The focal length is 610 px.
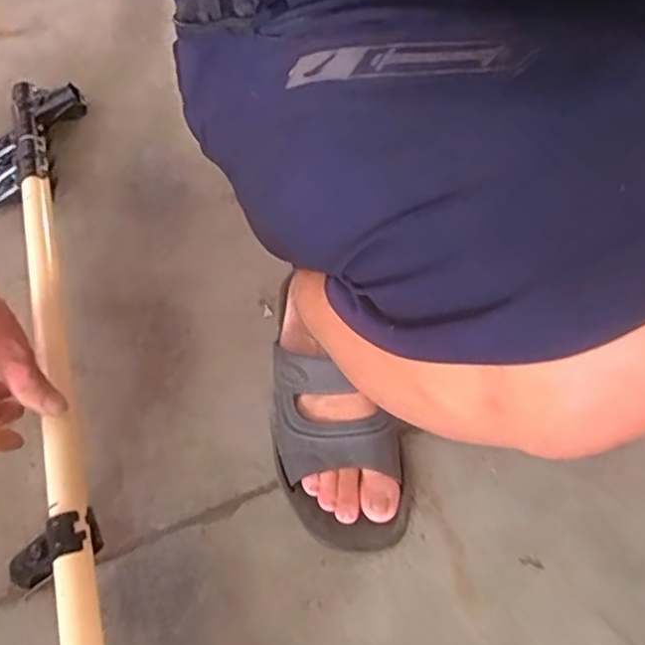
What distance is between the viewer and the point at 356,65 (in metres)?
0.233

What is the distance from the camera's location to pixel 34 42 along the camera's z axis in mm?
857

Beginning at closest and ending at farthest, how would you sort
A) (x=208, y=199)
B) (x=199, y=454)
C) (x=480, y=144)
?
(x=480, y=144)
(x=199, y=454)
(x=208, y=199)

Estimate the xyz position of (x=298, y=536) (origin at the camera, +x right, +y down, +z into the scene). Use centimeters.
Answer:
(-2.0, 17.8, 49.7)

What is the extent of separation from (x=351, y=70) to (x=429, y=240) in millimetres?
92

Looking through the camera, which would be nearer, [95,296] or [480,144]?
[480,144]

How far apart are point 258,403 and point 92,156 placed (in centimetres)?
37.5

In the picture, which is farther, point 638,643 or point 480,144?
point 638,643

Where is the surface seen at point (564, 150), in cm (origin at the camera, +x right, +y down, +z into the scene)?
(6.3, -4.4, 15.6)

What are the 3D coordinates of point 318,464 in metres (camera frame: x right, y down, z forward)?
(-0.003, 0.119, 0.499)

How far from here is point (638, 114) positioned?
15.2 centimetres

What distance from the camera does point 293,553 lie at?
0.492 meters

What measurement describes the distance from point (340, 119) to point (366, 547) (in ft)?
1.173

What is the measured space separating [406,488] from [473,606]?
0.354 feet

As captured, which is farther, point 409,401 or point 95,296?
point 95,296

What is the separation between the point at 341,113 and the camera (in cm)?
23.3

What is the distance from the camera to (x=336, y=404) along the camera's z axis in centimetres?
51.4

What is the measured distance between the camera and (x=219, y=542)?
0.503m

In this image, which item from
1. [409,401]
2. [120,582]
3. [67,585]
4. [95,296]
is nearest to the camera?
[409,401]

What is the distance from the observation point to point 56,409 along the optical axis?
1.569 feet

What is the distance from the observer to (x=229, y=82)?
351mm

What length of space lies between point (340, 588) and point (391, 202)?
38.2 cm

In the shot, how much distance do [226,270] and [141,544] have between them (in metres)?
0.287
